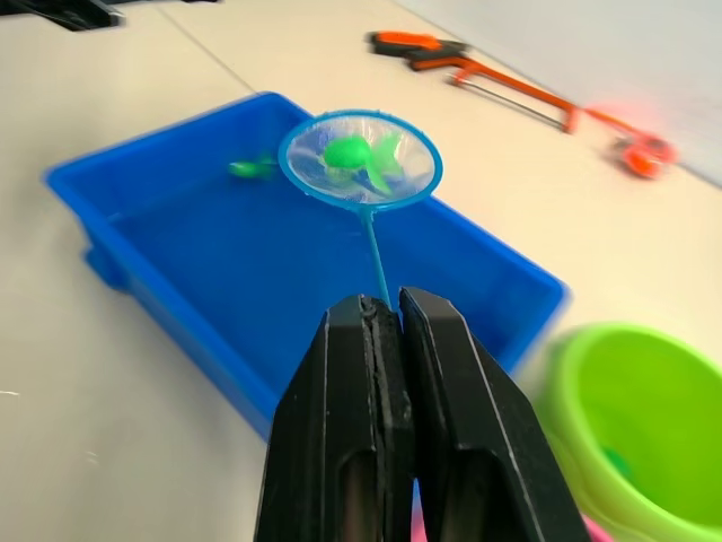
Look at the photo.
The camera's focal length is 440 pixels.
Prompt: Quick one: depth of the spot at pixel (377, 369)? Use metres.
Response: Looks like 0.066 m.

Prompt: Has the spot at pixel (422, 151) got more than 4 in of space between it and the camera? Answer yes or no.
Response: Yes

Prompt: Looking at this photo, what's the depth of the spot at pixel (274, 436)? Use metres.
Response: I'd say 0.061 m.

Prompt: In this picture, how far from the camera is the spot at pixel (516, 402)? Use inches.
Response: About 2.4 in.

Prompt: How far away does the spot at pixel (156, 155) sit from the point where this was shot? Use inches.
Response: 12.6 in, roughly.

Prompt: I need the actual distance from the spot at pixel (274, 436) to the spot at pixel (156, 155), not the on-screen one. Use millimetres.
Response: That's roughly 310 mm.

